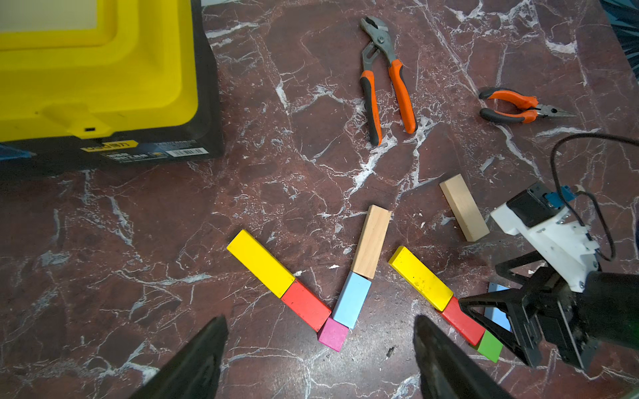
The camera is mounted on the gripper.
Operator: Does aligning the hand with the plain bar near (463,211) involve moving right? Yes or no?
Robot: Yes.
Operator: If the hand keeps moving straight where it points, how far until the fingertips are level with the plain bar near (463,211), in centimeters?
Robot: 21.9
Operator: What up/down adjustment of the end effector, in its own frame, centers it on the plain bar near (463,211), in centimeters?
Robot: down by 7.4
